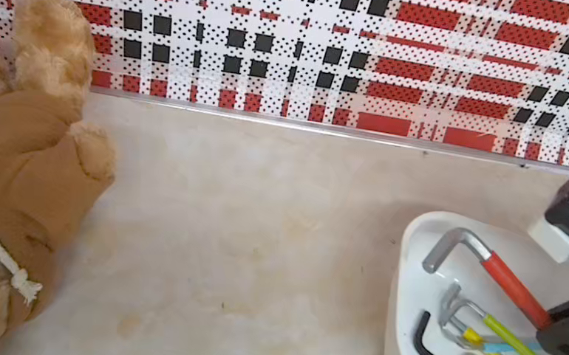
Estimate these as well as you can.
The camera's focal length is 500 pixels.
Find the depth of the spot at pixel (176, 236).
44.2 cm

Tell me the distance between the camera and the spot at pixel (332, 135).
57.9 cm

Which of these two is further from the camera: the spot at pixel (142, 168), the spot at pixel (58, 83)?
The spot at pixel (142, 168)

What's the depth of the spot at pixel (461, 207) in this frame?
54.7 cm

